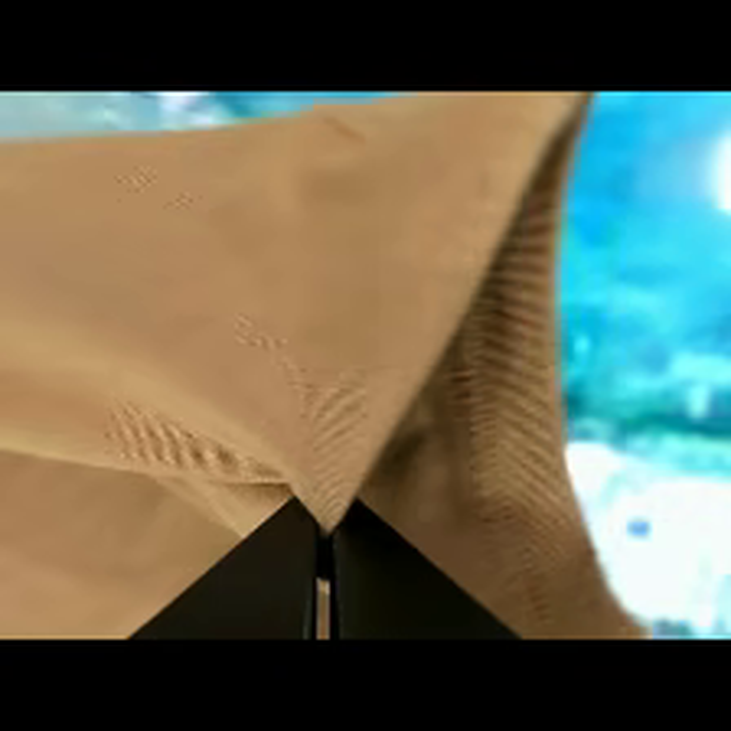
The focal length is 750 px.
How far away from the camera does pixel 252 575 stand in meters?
0.141

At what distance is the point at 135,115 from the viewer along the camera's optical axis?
30.2 cm

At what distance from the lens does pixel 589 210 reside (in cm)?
21.3

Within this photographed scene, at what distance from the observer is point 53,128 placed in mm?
328

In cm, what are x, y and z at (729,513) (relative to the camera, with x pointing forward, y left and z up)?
(19.7, -10.8, -2.8)

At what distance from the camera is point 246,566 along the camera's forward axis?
0.478 ft

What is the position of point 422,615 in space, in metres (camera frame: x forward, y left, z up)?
(0.130, -0.018, -0.036)

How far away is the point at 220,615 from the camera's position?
5.05 inches

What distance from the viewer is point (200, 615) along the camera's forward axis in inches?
5.05

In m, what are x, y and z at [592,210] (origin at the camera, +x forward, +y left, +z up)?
(0.213, -0.078, 0.056)

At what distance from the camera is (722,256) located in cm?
19.7

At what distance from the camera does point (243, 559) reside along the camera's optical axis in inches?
5.85
